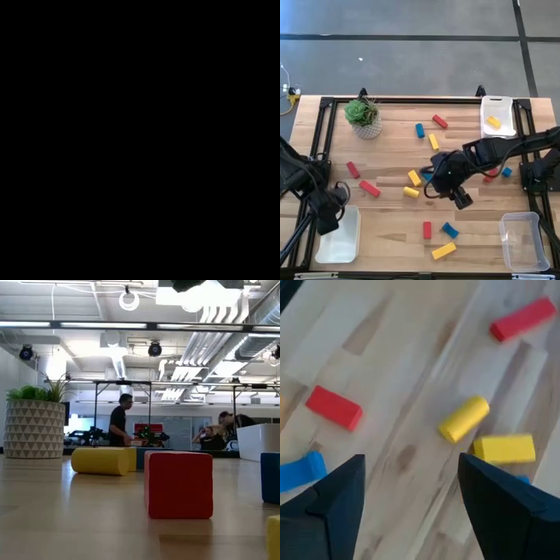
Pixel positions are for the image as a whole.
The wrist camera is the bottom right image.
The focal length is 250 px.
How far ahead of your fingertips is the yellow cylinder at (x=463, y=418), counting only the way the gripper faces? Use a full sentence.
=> The remaining forward travel before the fingers are even with the yellow cylinder at (x=463, y=418) is 18.9cm.
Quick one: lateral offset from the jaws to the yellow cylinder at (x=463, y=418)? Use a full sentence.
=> For the fingers to line up with the yellow cylinder at (x=463, y=418), the hand should shift 7.9cm to the right.
